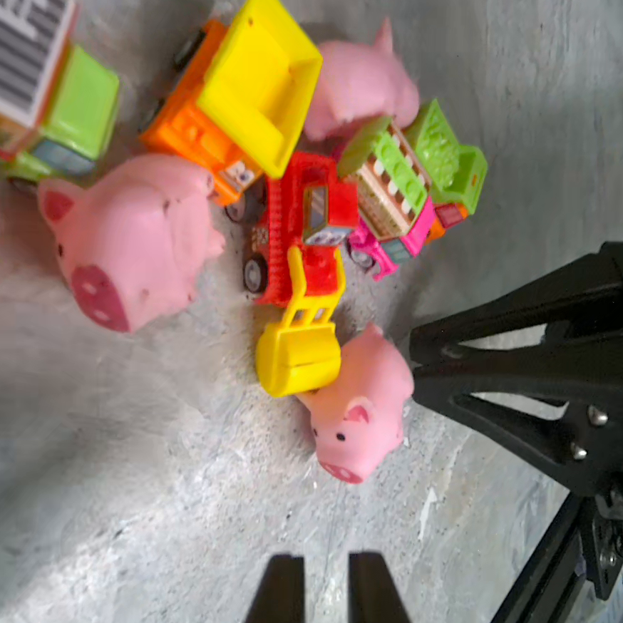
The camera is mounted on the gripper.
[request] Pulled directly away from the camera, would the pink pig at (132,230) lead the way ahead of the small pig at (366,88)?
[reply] no
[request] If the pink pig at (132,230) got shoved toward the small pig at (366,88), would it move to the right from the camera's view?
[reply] yes
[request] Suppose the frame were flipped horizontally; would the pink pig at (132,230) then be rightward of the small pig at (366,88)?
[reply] yes
